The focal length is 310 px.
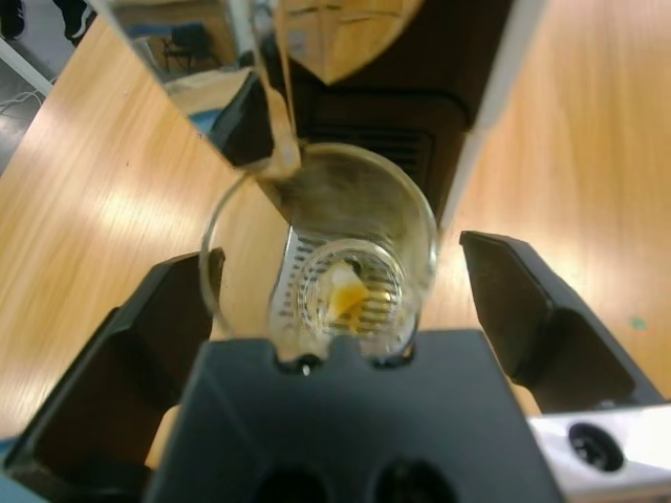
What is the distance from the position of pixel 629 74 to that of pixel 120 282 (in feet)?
1.296

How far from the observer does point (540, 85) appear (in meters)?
0.220

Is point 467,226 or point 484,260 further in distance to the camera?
point 467,226

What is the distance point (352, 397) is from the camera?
0.156ft

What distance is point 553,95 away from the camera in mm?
216

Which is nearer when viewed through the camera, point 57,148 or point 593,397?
point 593,397

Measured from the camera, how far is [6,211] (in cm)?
27.2

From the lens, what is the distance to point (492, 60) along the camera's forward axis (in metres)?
0.067

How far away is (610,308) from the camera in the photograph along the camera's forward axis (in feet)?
0.560

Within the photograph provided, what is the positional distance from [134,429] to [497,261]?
0.353ft

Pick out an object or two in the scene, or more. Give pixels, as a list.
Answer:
- glass (332, 253)
- coffee (350, 301)

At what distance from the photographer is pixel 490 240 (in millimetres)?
100

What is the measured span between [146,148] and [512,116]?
0.291 m

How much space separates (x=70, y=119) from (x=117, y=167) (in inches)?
3.76

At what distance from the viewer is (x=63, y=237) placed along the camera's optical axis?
0.825 ft

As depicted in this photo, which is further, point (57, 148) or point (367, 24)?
point (57, 148)

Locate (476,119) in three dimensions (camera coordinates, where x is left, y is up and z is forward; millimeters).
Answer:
(-36, 41, 84)

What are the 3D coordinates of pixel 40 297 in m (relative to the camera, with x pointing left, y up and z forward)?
(0.235, -0.020, 0.237)
